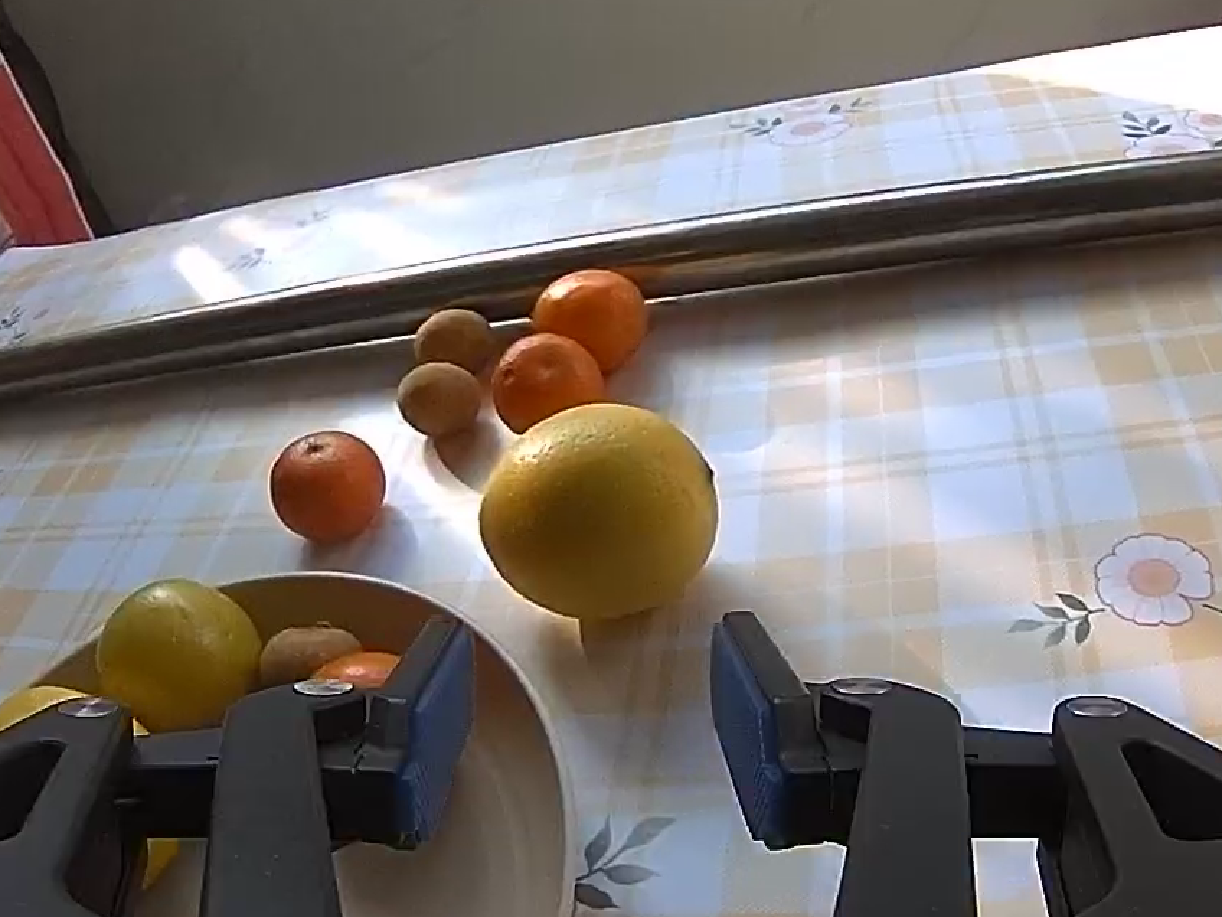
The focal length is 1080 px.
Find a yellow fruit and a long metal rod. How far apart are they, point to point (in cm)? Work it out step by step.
Yellow fruit: at (603, 508), depth ≈ 28.1 cm
Long metal rod: at (1107, 202), depth ≈ 36.6 cm
Difference across the image ≈ 21.5 cm
Depth difference = 36.6 - 28.1 = 8.5 cm
Straight-line distance = √(difference across the image² + depth difference²) = √(21.5² + 8.5²) = 23.1 cm
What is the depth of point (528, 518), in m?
0.29
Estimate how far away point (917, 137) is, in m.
0.49
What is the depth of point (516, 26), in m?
1.61
